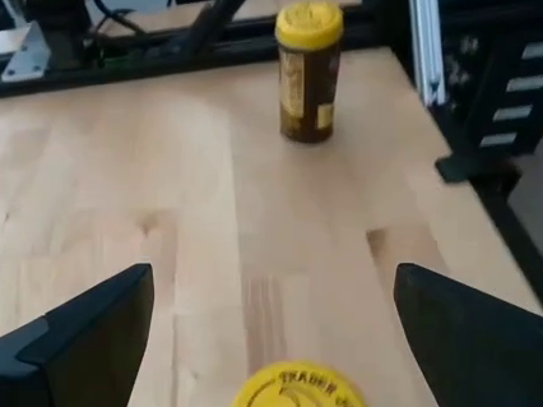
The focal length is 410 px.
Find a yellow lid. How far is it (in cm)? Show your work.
Location: (301, 403)
Opposite edges: (233, 401), (363, 401)
Size in the image = 363 - 233 = 130 px
Real size ≈ 4.2 cm
Depth = focal length * real size / size in the image = 410 * 4.2 / 130 = 13.2 cm
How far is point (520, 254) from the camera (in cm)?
27.9
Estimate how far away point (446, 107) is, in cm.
38.5
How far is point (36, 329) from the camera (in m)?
0.069
